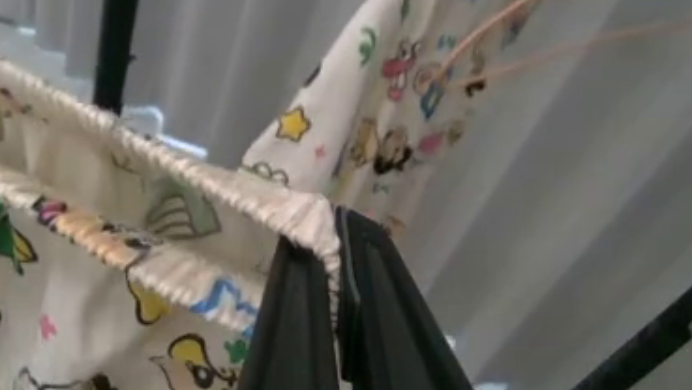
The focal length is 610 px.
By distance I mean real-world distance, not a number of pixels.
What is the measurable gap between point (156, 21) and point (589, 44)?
3.345 feet

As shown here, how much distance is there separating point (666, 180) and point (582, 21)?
29.5 centimetres

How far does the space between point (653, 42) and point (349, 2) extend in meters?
0.56

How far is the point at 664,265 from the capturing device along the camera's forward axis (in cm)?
110.2

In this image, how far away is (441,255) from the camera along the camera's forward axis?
1.31 meters

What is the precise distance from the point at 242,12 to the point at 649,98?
838mm

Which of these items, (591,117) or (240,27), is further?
(240,27)

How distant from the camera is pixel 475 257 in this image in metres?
1.28

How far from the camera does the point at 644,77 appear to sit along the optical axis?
1022 mm

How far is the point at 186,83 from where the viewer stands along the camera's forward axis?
5.110 feet

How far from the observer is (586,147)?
109.9cm

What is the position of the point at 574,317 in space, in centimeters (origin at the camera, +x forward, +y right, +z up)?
(121.6, 44.1, -24.1)

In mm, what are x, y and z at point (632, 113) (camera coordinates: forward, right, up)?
(1047, 459, 130)

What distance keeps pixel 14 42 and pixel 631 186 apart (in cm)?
165.1

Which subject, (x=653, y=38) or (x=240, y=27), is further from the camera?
(x=240, y=27)

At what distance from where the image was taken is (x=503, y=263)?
49.58 inches

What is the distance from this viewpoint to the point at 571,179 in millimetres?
1130

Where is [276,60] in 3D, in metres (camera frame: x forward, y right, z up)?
(1.407, -0.164, 0.306)

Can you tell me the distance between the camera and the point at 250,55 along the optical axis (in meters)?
1.42

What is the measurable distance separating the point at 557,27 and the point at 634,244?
15.71 inches
